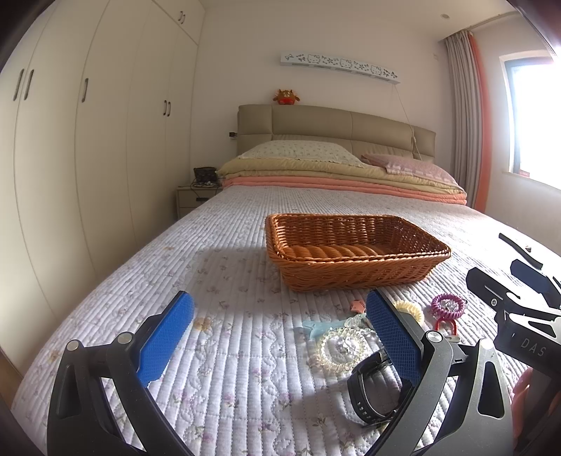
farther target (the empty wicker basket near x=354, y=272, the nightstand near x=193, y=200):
the nightstand
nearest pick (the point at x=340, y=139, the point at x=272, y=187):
the point at x=272, y=187
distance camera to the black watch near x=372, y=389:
0.13 m
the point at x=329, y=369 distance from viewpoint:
0.16 m
